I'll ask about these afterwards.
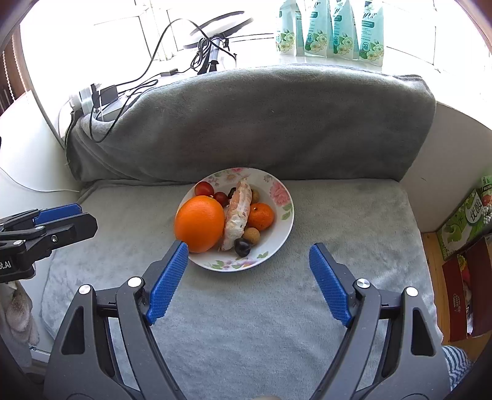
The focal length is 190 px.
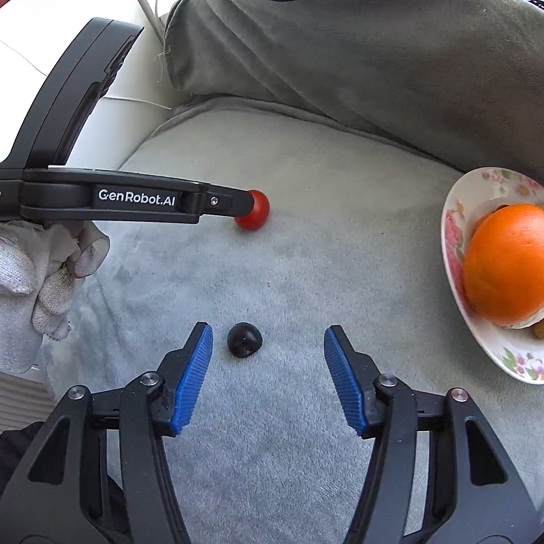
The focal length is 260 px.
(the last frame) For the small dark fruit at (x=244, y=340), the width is 2.5 centimeters.
